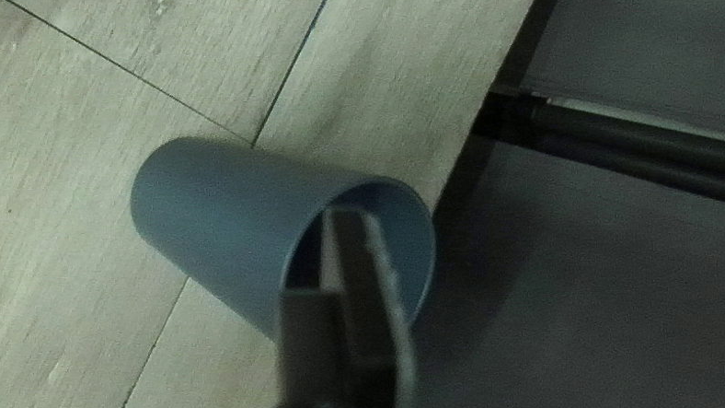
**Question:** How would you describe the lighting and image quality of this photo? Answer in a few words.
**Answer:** Dim, grainy and slightly blurry

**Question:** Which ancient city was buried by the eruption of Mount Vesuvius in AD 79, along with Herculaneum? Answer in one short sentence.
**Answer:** The city of Pompeii was buried by the eruption.

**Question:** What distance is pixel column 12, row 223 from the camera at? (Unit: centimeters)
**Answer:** Roughly 47.7 cm from the viewpoint.

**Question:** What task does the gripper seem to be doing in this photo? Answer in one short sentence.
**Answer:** It seems to be grasping a blue-grey cup that is lying on its side.

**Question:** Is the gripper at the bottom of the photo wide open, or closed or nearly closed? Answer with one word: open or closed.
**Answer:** Closed

